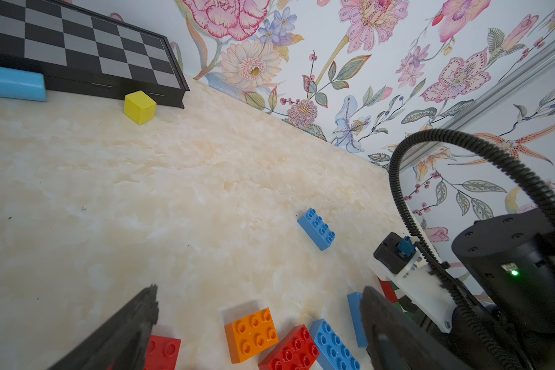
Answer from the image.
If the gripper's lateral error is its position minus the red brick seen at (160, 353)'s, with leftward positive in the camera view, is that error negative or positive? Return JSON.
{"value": "negative"}
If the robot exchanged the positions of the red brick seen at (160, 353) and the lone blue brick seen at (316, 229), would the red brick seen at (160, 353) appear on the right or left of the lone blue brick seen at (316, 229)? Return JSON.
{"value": "right"}
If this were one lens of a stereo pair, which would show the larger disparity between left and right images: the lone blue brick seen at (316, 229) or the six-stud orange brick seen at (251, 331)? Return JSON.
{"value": "the six-stud orange brick"}
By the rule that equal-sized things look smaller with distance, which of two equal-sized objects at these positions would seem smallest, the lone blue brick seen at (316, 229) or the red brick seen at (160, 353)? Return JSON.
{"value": "the lone blue brick"}
